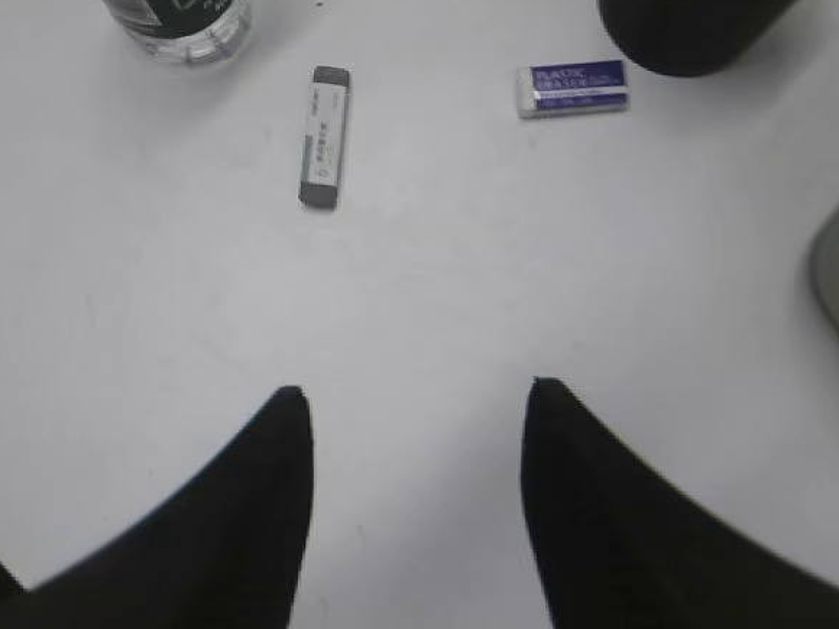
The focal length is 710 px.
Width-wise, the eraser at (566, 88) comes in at 21 millimetres.
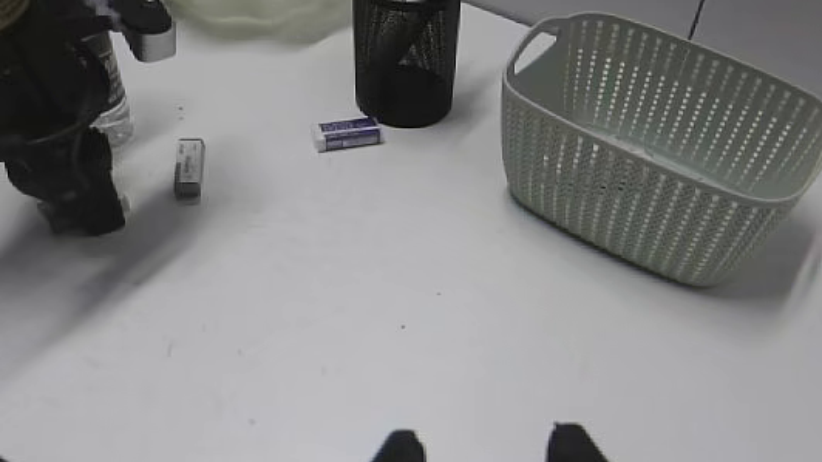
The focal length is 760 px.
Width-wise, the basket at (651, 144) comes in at 192 millimetres.
